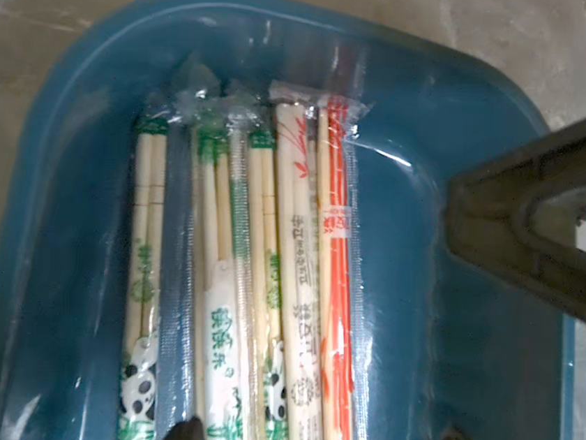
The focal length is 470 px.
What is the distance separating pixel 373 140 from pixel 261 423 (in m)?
0.11

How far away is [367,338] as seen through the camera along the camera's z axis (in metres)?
0.19

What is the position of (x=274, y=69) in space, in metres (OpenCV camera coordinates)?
(-0.006, -0.048, 0.157)

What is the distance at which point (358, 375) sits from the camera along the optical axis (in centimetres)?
19.0

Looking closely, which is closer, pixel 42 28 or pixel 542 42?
pixel 42 28

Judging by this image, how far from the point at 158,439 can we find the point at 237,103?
106 millimetres

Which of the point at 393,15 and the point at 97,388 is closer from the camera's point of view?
the point at 97,388

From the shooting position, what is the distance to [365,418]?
0.620ft

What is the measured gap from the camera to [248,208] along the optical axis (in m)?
0.16

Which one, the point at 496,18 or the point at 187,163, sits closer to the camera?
the point at 187,163

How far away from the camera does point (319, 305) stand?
171 mm

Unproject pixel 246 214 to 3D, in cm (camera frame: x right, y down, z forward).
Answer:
(-1.6, -0.2, 16.3)

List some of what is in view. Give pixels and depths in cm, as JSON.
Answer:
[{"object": "storage box", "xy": [404, 83], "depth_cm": 16.1}, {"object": "paired disposable chopsticks", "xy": [304, 288], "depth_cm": 16.7}]

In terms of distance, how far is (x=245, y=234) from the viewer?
163 millimetres

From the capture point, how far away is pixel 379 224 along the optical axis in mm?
195

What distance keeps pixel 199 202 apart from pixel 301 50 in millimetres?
58

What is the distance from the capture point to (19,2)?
16.0 centimetres
